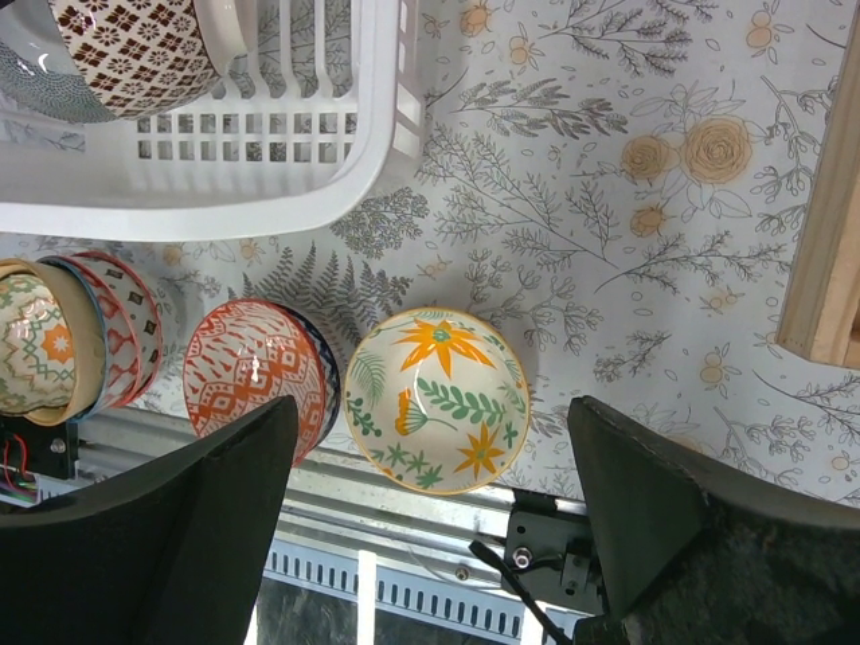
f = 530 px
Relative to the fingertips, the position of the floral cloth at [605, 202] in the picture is higher.
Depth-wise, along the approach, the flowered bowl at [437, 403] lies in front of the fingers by 123 mm.
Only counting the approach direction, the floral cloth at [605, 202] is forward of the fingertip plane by 201 mm.
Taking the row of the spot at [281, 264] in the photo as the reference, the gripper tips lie below it.
